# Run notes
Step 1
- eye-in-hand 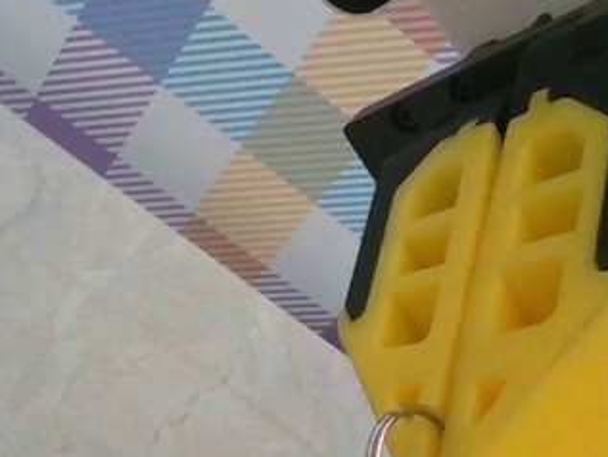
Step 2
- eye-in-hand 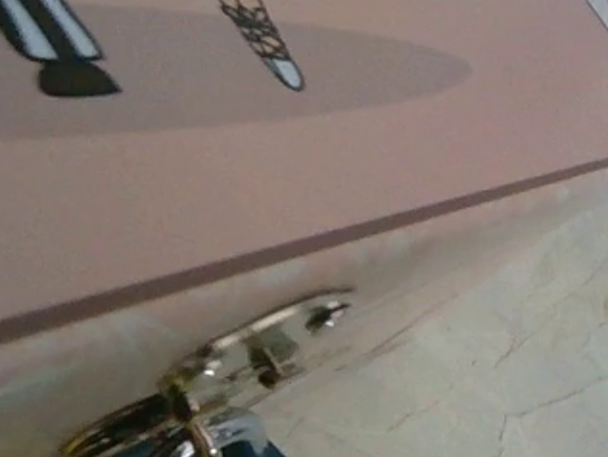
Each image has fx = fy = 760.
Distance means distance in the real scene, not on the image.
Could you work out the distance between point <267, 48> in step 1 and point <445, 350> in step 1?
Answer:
It's about 60.4 centimetres.
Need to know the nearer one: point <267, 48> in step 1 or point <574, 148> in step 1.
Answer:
Point <574, 148> in step 1 is closest.
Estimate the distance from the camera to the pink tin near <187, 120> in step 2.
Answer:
Its depth is about 7.1 centimetres.
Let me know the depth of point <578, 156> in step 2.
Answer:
Roughly 11.2 centimetres from the viewpoint.
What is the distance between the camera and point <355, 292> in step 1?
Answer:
Somewhere near 12.3 centimetres.
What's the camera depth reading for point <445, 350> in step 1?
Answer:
It's 10.0 centimetres away.
